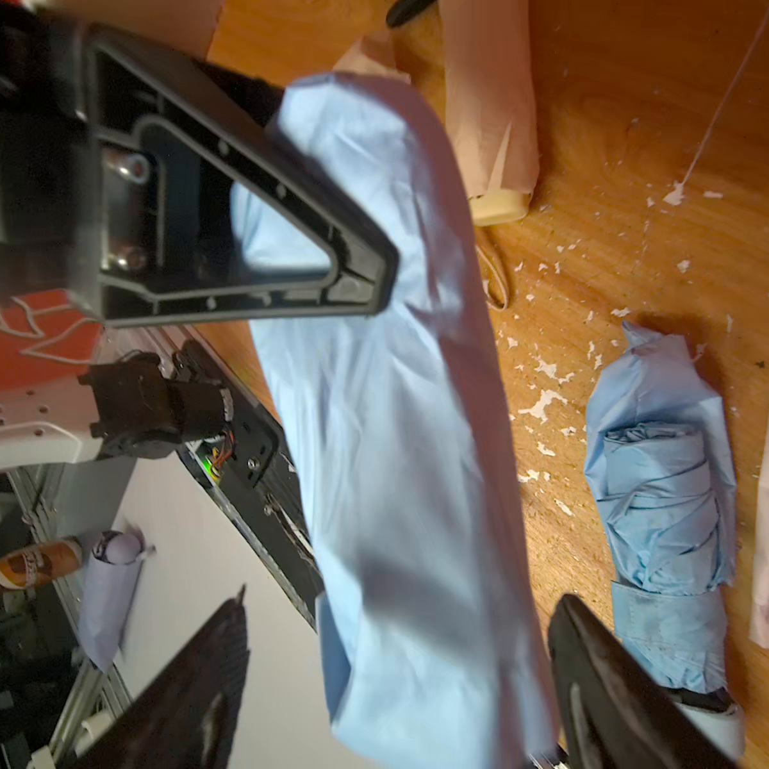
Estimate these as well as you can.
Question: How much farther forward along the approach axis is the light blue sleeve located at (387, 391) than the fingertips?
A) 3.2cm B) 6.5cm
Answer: A

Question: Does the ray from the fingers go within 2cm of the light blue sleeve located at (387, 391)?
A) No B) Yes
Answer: A

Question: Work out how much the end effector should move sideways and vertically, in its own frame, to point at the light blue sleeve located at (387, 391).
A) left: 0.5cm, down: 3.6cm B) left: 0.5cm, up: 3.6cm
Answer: B

